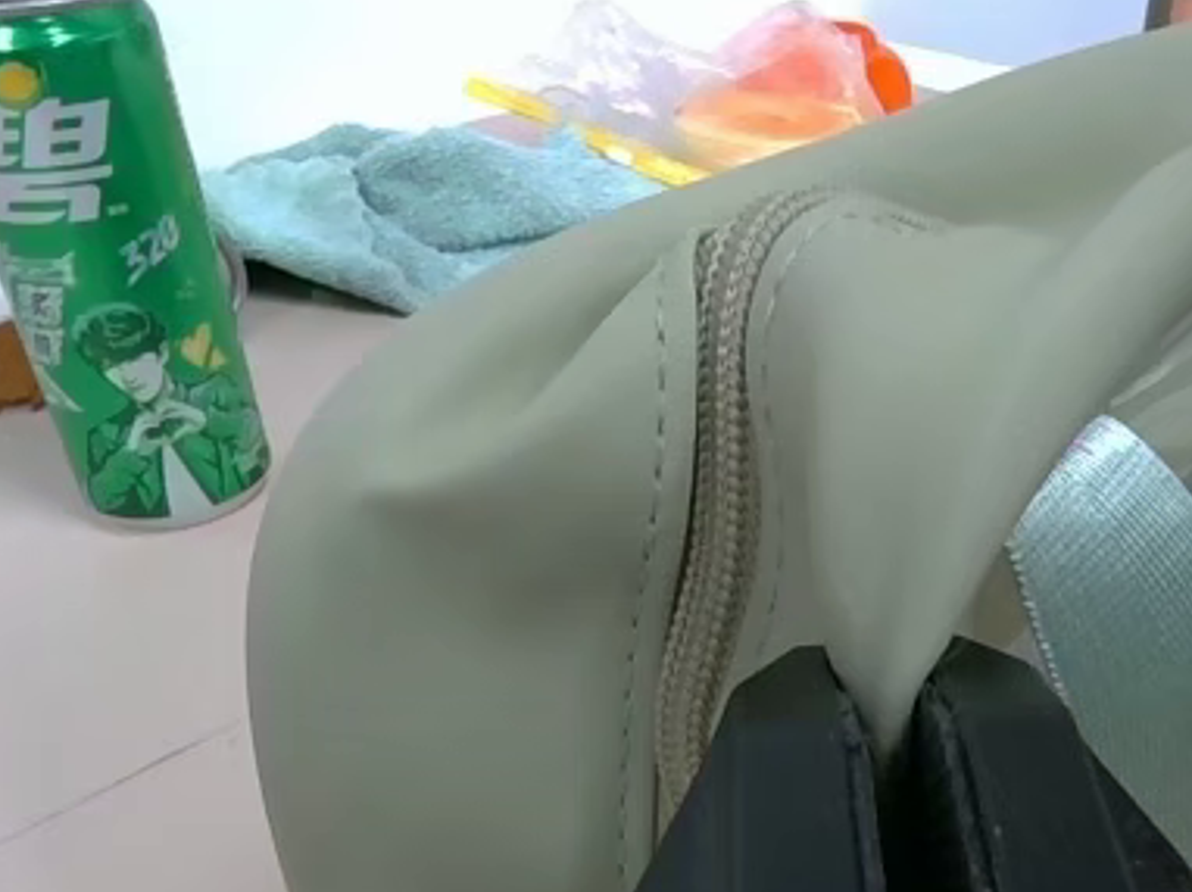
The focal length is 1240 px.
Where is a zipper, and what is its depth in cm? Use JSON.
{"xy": [722, 534], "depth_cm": 10.8}
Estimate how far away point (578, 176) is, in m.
0.509
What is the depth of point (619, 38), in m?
0.562
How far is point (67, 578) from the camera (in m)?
0.338
